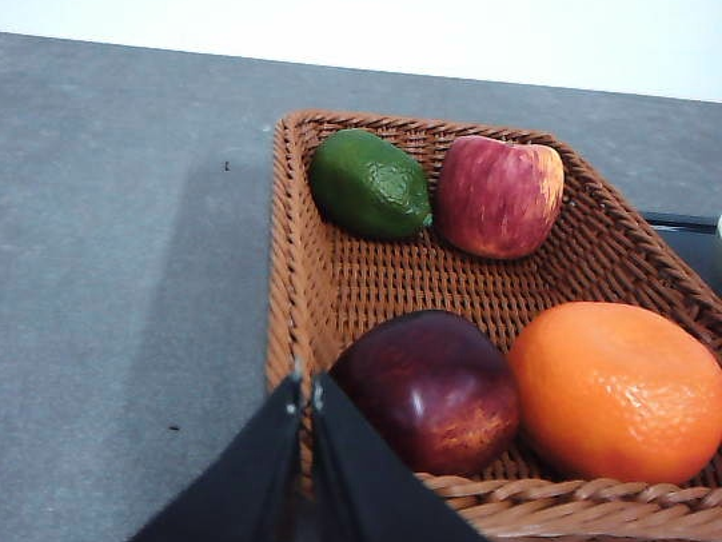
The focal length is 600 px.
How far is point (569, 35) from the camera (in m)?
0.70
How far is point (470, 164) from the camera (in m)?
0.34
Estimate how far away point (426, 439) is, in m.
0.19
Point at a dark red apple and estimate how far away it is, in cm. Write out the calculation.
Position in the image: (426, 377)
Edge pixels: (381, 324), (495, 457)
Size in pixels = sqrt((495 - 381)**2 + (457 - 324)**2) = 175 px
True size ~ 5.8 cm
Distance = focal length * true size / size in pixels = 600 * 5.8 / 175 = 19.9 cm
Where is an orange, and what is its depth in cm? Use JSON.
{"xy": [619, 387], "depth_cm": 20.8}
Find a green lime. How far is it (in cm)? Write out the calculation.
Position in the image: (367, 186)
Edge pixels: (314, 159), (431, 217)
Size in pixels = sqrt((431 - 314)**2 + (217 - 159)**2) = 131 px
True size ~ 7.8 cm
Distance = focal length * true size / size in pixels = 600 * 7.8 / 131 = 35.7 cm
